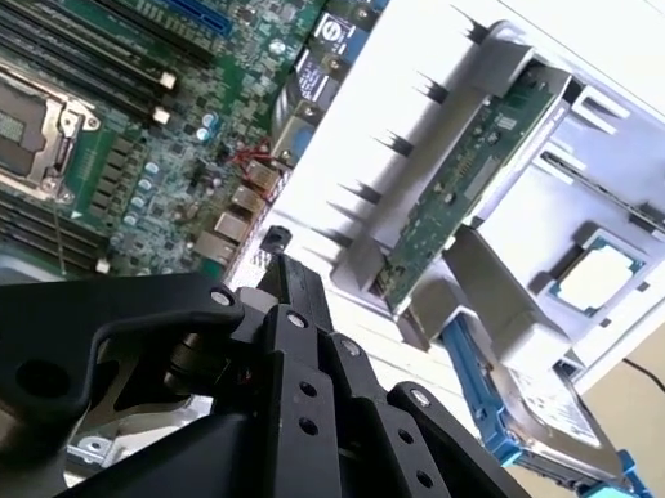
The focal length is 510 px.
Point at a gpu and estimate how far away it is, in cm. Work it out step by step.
Pixel: (447, 206)
Opposite edges: (379, 288), (540, 72)
Size in the image = sqrt((540 - 379)^2 + (288 - 72)^2) = 269 px
Actual size: about 15.4 cm
Depth = focal length * actual size / size in the image = 510 * 15.4 / 269 = 29.2 cm
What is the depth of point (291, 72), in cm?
30.0
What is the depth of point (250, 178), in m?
0.323
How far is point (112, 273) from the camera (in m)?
0.376
